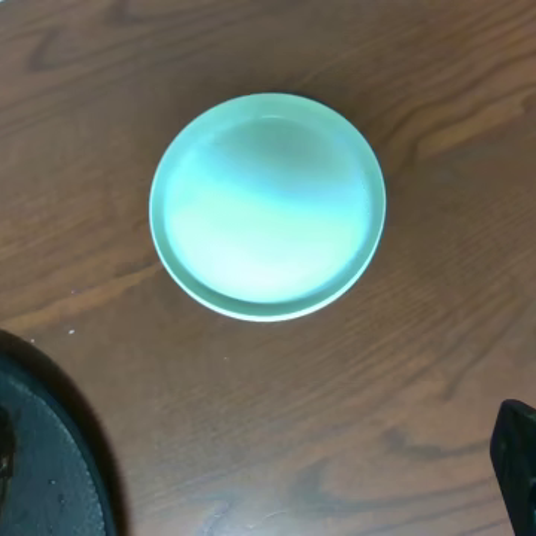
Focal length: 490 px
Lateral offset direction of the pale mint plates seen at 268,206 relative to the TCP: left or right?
Right.
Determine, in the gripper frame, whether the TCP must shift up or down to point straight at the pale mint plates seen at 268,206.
Down.
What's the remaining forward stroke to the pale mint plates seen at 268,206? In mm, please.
Roughly 312 mm.
